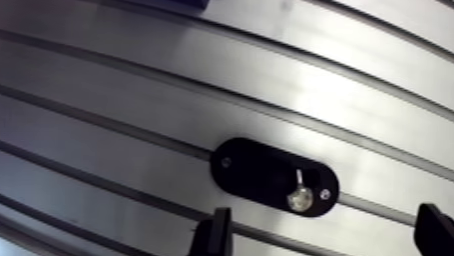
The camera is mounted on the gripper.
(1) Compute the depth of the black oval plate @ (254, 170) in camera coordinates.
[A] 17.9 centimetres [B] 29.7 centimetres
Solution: [B]
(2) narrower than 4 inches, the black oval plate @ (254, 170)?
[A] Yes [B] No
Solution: [A]
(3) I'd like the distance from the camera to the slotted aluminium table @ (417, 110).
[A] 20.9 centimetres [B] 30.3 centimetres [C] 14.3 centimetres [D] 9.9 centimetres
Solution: [B]
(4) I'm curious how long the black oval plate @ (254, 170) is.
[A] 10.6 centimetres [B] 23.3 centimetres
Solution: [A]
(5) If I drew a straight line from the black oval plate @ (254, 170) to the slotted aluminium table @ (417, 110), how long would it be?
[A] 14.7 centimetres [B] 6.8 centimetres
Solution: [A]
